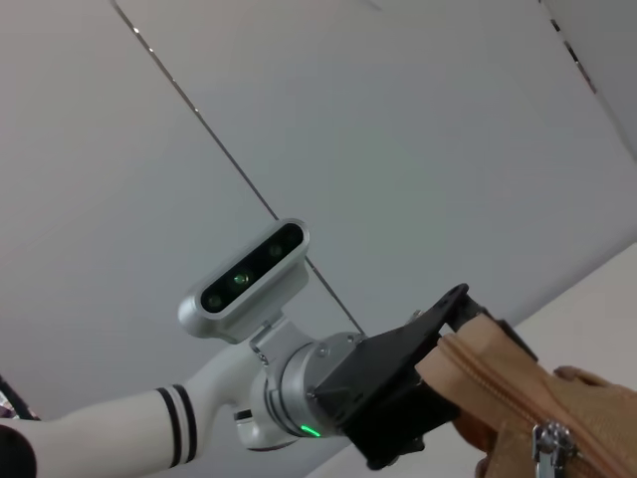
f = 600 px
depth of the point at 364,279 - 75.7 cm.
Euclidean the point at 93,337–the point at 364,279 - 33.7 cm.
more remote of the point at 286,181 and the point at 258,319 - The point at 286,181.
Distance (the point at 286,181, the point at 134,391) - 31.8 cm.
the point at 93,337 distance from lens - 72.9 cm.
